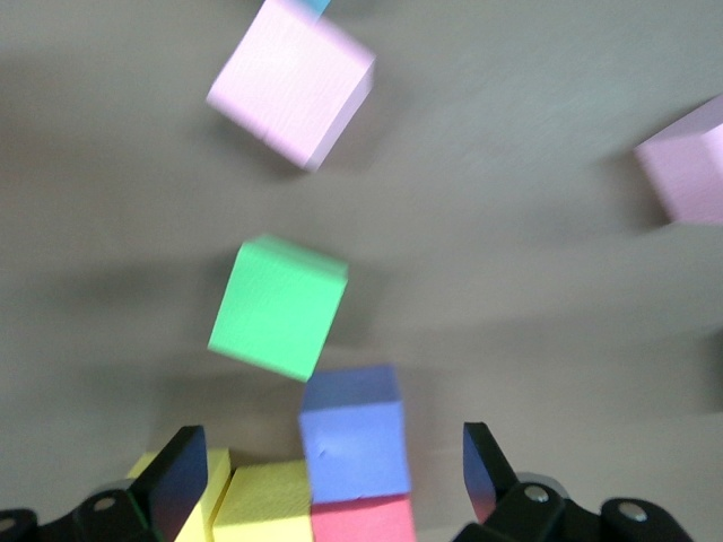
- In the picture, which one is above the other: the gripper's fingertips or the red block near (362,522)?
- The gripper's fingertips.
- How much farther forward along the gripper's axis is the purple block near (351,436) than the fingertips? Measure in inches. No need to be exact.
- 3 inches.
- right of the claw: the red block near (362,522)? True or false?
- True.
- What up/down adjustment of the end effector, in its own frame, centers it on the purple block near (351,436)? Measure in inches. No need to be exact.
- Down by 2 inches.
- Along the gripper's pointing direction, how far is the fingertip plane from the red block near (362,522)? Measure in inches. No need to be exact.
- 3 inches.
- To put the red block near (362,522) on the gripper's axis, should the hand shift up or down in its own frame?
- Down.
